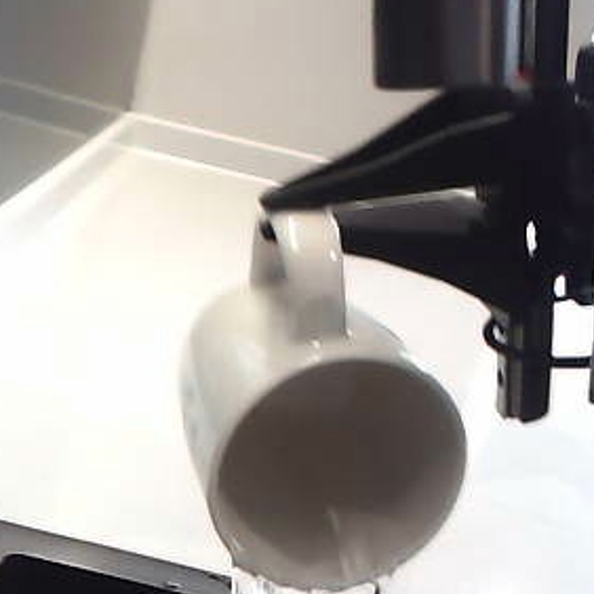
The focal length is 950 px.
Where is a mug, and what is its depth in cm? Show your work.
Location: (323, 437)
Edge pixels: (198, 479), (400, 346)
Size in pixels = sqrt((400 - 198)^2 + (479 - 346)^2) = 242 px
Physical size: about 7.9 cm
Distance = focal length * physical size / size in pixels = 950 * 7.9 / 242 = 31.0 cm
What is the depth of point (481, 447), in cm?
72.6
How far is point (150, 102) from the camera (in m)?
1.35
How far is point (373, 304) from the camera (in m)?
0.97
